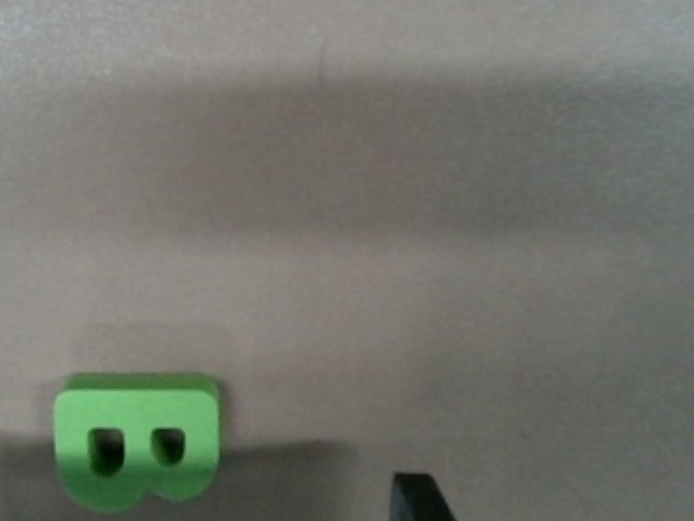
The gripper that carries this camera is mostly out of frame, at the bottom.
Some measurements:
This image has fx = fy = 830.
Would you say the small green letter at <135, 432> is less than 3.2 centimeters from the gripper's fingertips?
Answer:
yes
